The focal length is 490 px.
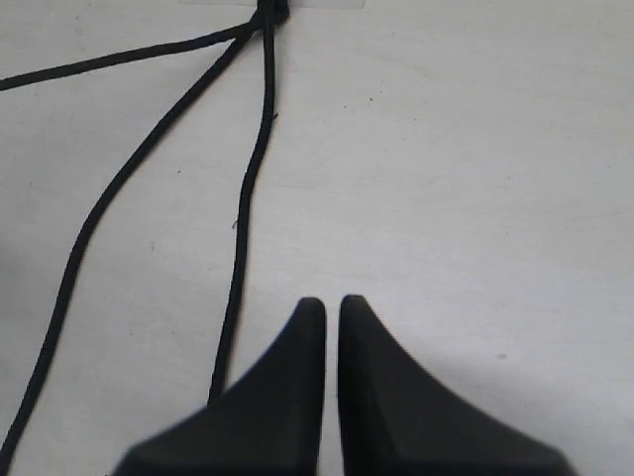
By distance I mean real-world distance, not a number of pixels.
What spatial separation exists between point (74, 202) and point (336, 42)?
206 mm

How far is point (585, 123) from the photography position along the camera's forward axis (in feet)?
0.847

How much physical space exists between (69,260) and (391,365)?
0.951ft

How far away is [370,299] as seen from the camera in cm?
26.0

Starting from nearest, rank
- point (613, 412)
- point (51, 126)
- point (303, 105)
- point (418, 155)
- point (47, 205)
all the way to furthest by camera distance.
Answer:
point (613, 412) → point (418, 155) → point (303, 105) → point (47, 205) → point (51, 126)

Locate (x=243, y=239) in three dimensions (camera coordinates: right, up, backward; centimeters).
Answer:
(-4.3, -1.3, -28.8)

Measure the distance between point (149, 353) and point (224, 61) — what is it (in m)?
0.194

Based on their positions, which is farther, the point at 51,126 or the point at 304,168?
the point at 51,126

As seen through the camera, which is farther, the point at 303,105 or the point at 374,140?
the point at 303,105

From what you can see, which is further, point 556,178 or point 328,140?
point 328,140

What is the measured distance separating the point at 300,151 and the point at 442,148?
84mm

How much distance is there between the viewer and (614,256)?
0.235 m

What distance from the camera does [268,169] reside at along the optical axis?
302mm

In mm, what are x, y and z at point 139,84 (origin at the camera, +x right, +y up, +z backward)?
(-127, 95, -353)

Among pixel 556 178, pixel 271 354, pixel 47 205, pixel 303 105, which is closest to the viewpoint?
pixel 271 354

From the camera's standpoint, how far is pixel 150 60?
357 millimetres

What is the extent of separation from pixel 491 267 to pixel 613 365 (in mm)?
66

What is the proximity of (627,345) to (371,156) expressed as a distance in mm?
156

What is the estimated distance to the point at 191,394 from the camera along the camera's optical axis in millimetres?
270

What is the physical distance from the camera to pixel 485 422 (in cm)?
6.5

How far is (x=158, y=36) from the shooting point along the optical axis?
0.363 metres

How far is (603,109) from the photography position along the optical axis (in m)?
0.258

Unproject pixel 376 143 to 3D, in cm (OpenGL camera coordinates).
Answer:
(3.6, 4.4, -28.7)
